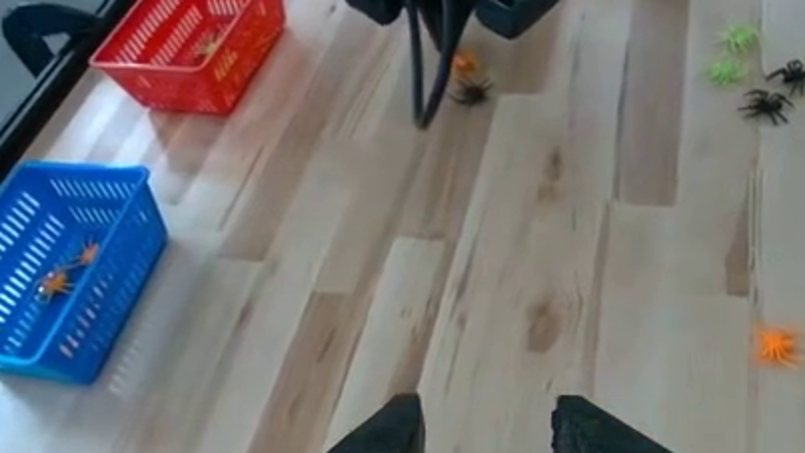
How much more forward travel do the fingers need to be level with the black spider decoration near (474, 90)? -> Approx. 434 mm
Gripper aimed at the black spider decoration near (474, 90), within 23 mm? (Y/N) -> N
